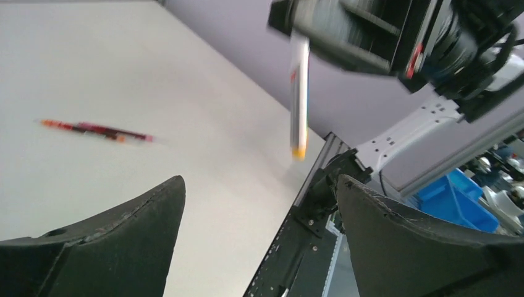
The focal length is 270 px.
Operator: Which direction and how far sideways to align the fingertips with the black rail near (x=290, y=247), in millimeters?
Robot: 53 millimeters to the right
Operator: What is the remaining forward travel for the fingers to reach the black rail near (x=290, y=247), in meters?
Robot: Roughly 0.093 meters
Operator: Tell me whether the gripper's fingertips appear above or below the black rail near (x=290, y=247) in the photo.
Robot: Above
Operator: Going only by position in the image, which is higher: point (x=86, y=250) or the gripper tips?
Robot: The gripper tips
